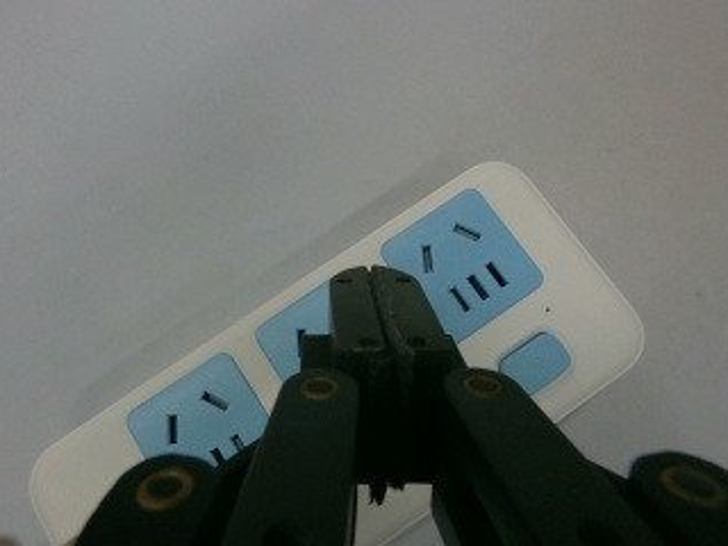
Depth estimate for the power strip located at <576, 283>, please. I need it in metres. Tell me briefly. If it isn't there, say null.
Maybe 0.141 meters.

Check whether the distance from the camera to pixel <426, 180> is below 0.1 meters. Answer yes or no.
No

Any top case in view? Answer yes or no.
No

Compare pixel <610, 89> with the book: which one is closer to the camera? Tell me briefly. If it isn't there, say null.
null

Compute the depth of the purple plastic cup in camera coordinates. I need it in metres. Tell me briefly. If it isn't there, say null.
null

